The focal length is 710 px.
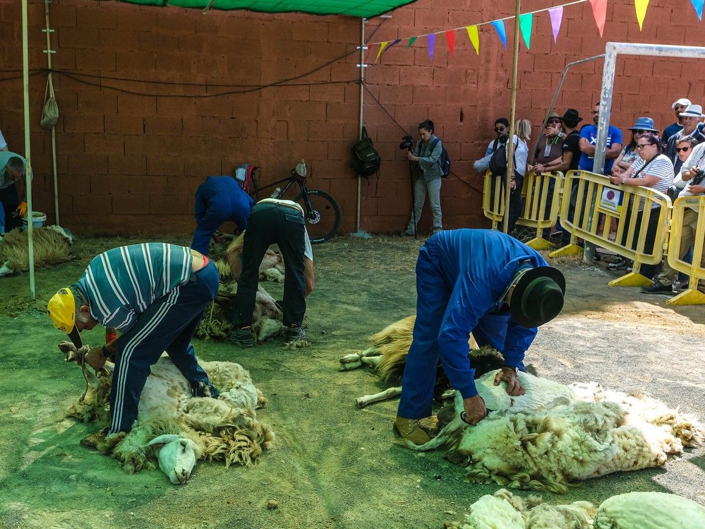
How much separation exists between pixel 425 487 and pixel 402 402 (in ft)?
1.83

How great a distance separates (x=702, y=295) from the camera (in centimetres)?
677

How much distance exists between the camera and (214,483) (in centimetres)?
332

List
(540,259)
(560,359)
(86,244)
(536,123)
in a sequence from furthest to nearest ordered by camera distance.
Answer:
(536,123), (86,244), (560,359), (540,259)

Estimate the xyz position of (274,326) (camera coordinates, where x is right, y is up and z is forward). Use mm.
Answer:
(-600, -476, 5510)

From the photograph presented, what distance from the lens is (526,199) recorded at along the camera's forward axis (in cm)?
994

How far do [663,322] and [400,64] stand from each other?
5673 millimetres

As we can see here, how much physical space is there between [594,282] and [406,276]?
2.06m

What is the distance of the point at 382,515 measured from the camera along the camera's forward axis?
3.09 metres

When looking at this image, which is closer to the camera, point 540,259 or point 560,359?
point 540,259

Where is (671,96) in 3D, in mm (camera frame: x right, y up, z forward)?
(5098, 2688, 11264)

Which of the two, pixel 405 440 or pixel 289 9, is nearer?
pixel 405 440

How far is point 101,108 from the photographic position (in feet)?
31.0

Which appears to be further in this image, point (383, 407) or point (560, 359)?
point (560, 359)

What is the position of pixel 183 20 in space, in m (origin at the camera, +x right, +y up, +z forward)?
(-2.25, 3.25, 9.53)

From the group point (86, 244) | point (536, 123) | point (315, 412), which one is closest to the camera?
point (315, 412)

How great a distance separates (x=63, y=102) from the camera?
30.5 ft

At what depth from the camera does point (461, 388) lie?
330cm

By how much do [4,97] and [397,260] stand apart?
5421 millimetres

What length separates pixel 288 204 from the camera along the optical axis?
17.4ft

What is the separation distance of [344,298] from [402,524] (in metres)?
3.99

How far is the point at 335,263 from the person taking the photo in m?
8.60

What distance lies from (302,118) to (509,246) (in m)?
7.17
